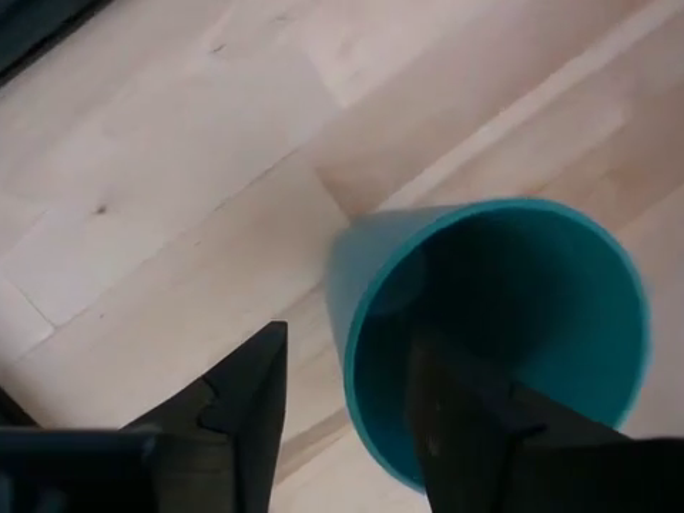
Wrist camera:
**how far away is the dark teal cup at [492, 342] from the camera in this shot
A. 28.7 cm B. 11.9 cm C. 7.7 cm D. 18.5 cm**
D.

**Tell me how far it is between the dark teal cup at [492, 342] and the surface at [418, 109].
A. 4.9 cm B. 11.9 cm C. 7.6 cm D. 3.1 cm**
B.

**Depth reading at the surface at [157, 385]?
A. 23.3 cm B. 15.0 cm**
A.

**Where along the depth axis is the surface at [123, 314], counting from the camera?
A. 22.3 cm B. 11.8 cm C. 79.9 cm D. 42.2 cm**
A.

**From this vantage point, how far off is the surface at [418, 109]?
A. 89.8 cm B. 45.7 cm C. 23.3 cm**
C.

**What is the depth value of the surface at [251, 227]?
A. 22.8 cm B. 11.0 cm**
A.

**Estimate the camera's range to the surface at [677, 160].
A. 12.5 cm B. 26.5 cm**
B.

